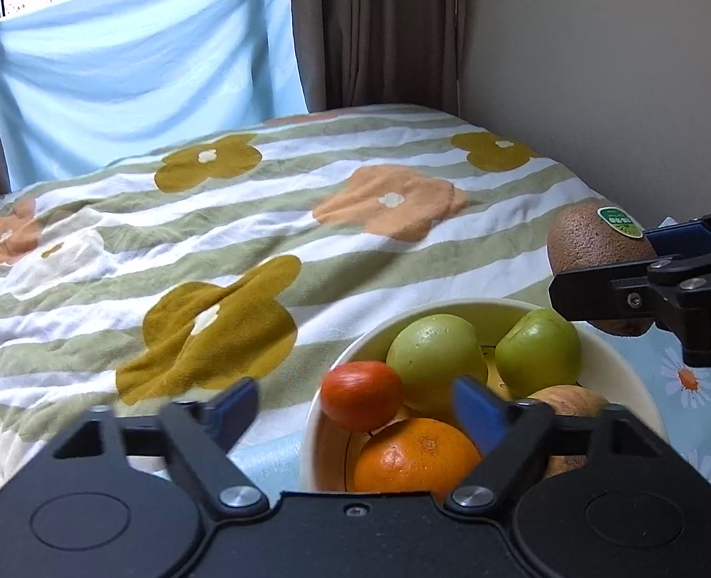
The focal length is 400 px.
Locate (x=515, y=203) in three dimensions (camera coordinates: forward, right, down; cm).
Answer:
(69.9, 30.7, -16.4)

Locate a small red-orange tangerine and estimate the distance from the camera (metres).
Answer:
[362,395], 0.171 metres

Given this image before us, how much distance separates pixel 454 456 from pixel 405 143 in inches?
35.18

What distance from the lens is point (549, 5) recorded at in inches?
29.95

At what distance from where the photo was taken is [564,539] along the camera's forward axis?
0.04 metres

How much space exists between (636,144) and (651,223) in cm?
19.6

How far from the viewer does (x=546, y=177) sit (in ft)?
2.45

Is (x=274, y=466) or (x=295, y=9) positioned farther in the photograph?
(x=295, y=9)

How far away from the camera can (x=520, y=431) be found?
0.268ft

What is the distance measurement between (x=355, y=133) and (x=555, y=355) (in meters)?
0.89

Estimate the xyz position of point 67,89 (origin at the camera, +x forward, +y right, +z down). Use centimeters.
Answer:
(90.7, -94.6, -66.1)

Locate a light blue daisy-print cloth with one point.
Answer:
(707,403)

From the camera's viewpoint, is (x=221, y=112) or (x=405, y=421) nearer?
(x=405, y=421)

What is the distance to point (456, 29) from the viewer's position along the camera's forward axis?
1094 mm

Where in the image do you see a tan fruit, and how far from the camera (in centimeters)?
(569, 401), 14.1 centimeters

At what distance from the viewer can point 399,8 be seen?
3.493ft

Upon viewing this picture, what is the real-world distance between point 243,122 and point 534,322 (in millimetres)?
1329

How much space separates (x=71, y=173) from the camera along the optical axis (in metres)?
1.07

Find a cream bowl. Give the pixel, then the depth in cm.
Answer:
[627,366], 19.3 cm

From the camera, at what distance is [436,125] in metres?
1.04
